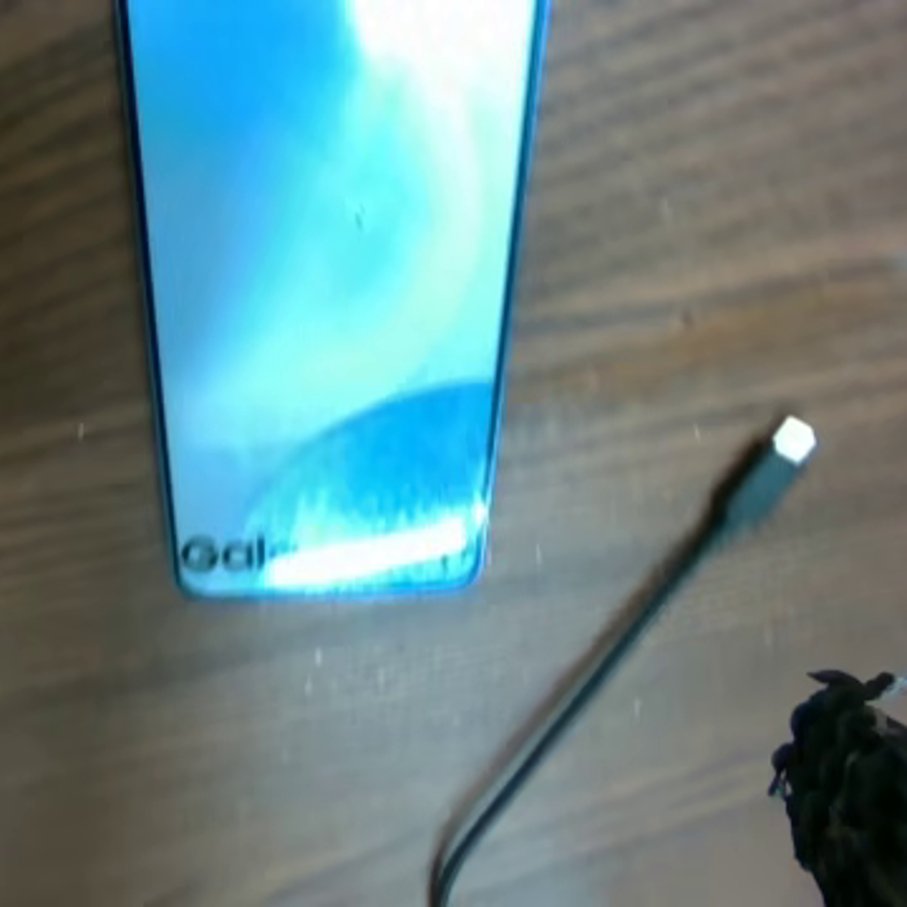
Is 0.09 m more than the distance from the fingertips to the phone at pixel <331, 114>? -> nope
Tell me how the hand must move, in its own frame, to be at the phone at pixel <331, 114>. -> 0.002 m to the left, then 0.062 m up, then 0.092 m forward
